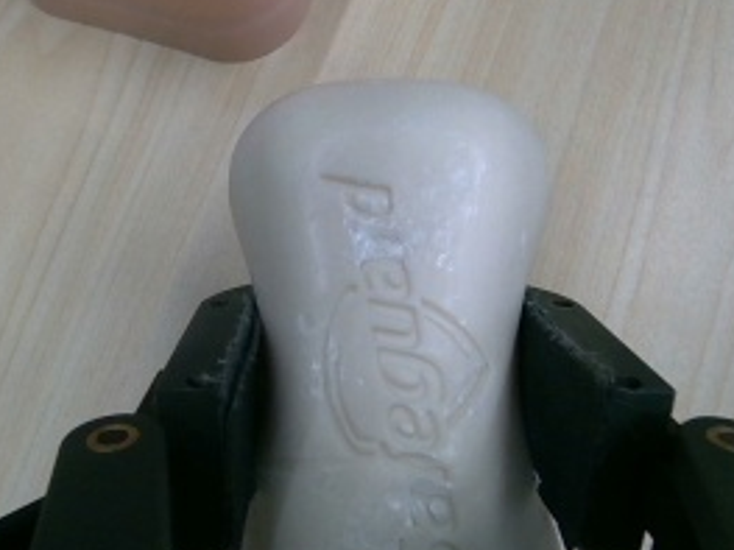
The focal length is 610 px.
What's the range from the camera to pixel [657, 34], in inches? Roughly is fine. Looking through the camera, pixel [657, 34] is about 7 in away.
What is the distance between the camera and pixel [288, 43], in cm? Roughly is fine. Relative to the camera, pixel [288, 43] sits at a depth of 17 cm.
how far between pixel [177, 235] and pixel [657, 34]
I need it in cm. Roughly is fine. The straight-line distance between pixel [177, 235] and pixel [657, 34] is 14 cm.
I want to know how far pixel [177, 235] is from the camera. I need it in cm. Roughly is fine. Relative to the camera, pixel [177, 235] sits at a depth of 15 cm.
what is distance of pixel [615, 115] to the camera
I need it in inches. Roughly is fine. Seen from the camera, pixel [615, 115] lies at a depth of 6 in.
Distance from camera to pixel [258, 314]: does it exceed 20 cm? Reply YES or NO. NO
